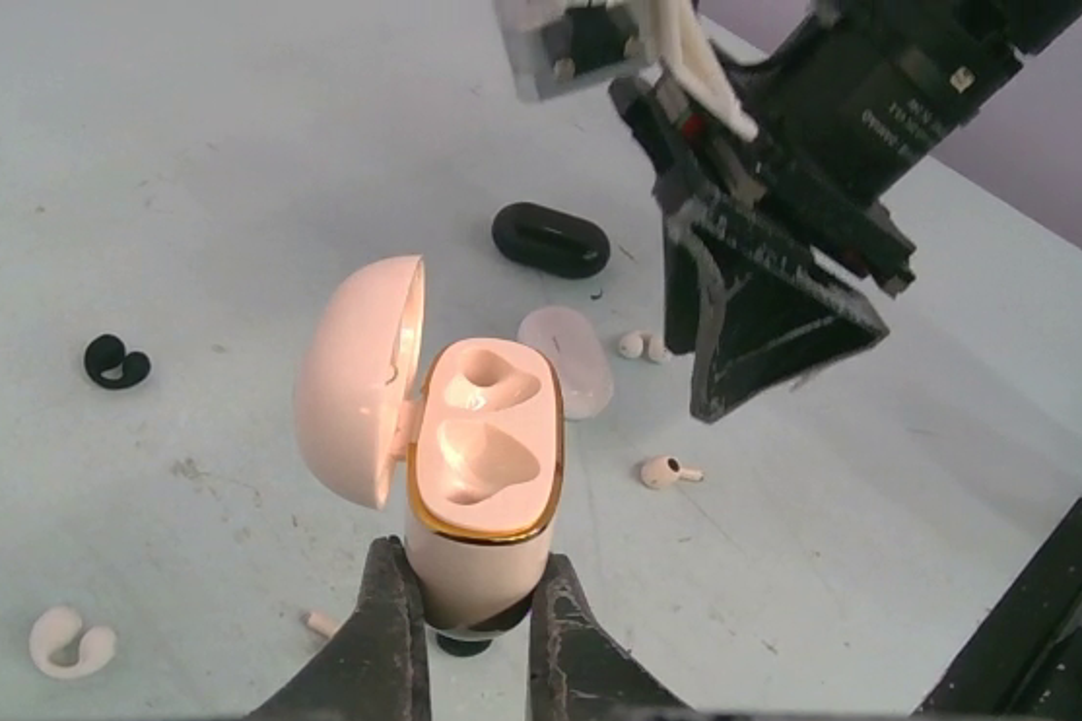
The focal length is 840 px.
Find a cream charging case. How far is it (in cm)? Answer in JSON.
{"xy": [473, 432], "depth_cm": 12.1}
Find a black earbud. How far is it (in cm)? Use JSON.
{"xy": [107, 354], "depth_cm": 36.3}
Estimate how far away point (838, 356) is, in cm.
29.8
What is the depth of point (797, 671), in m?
0.342
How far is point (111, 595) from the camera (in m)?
0.307
